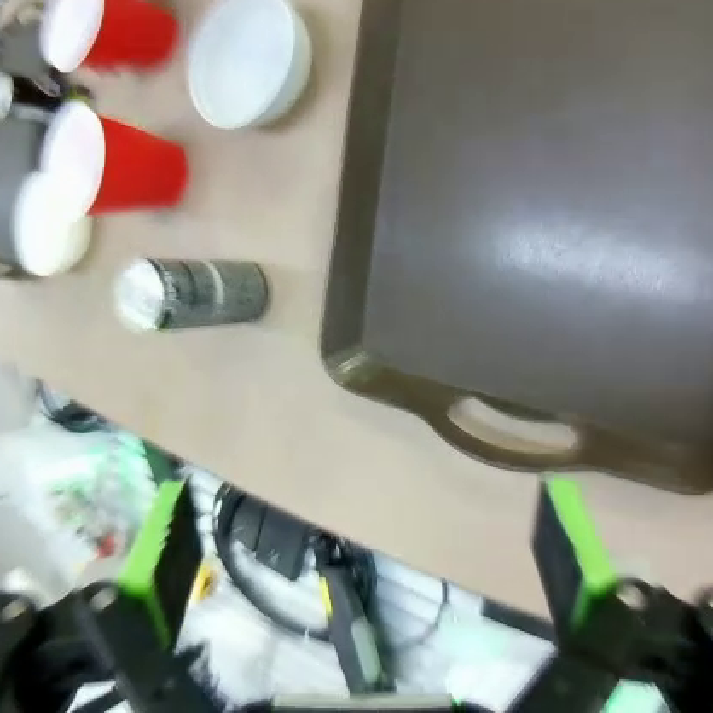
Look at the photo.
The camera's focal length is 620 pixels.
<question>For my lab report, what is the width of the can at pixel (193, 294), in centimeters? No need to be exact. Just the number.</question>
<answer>5</answer>
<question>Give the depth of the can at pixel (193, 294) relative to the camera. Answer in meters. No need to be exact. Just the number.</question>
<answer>0.43</answer>
